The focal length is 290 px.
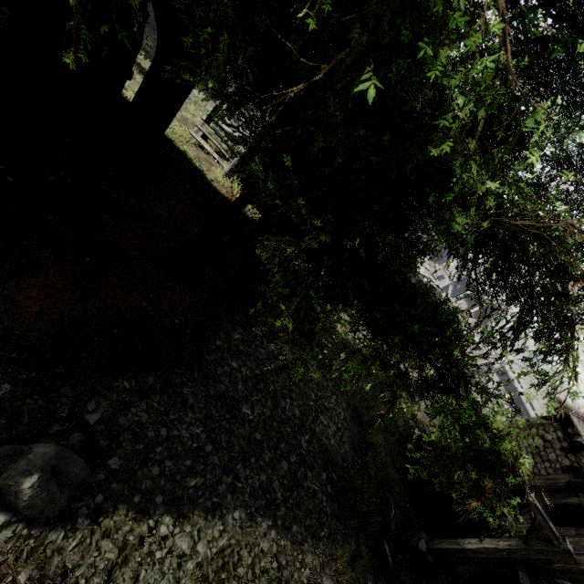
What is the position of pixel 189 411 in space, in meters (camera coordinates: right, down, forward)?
(-2.30, 2.69, 6.54)

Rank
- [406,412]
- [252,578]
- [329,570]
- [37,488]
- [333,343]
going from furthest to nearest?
[406,412] > [333,343] > [329,570] > [252,578] > [37,488]

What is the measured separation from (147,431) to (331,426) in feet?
20.5

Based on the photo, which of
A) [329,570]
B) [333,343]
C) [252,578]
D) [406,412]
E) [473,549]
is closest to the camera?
[252,578]

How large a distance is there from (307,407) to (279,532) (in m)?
3.51

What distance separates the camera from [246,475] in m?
6.70

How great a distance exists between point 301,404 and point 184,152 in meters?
11.3

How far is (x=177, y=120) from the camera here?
43.9 ft

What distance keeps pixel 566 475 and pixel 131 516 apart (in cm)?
1237

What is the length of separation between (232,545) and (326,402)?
540cm

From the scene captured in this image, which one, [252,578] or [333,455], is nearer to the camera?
[252,578]

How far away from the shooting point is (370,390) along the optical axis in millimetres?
13477

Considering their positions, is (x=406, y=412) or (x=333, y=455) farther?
(x=406, y=412)

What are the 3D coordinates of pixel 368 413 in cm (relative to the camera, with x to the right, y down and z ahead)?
(300, 480, 1152)

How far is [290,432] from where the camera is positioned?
840cm

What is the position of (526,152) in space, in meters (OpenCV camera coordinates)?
(1.12, -0.67, 1.40)

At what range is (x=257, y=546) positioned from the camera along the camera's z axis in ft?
19.8

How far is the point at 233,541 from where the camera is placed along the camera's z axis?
5707 mm

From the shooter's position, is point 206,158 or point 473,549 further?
point 206,158

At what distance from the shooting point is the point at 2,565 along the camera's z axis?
3.70 meters

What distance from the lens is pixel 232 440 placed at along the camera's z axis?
6922 millimetres

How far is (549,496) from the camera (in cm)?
927

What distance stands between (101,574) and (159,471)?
1.46 m
